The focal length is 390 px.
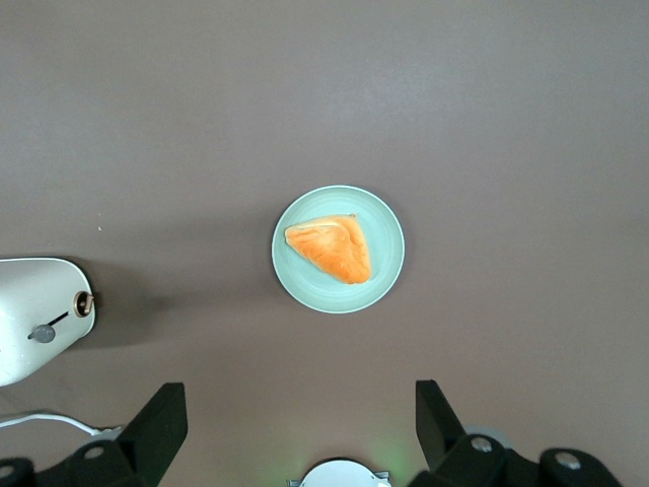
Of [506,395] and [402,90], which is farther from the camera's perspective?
[506,395]

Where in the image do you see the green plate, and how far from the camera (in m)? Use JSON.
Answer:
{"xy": [304, 279], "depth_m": 0.612}

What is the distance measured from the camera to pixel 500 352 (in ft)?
2.178

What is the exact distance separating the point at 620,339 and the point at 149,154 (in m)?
0.825

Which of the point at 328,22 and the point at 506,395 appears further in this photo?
the point at 506,395

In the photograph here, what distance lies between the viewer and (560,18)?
545mm

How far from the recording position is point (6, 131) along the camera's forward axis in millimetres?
561

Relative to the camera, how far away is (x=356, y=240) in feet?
1.907

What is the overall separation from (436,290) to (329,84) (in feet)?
1.177

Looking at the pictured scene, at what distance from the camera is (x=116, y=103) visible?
1.827 feet

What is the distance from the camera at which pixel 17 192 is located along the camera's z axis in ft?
1.908

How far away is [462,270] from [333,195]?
243 millimetres

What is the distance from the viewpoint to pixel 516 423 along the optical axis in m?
0.698

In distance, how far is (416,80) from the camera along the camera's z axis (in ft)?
1.835

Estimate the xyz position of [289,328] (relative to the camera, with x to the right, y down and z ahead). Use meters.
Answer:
(-0.065, 0.138, 0.643)

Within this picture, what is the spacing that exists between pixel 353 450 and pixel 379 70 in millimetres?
640

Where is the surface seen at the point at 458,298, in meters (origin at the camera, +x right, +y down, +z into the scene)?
(0.213, 0.089, 0.639)

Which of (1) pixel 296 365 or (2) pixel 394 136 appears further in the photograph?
(1) pixel 296 365
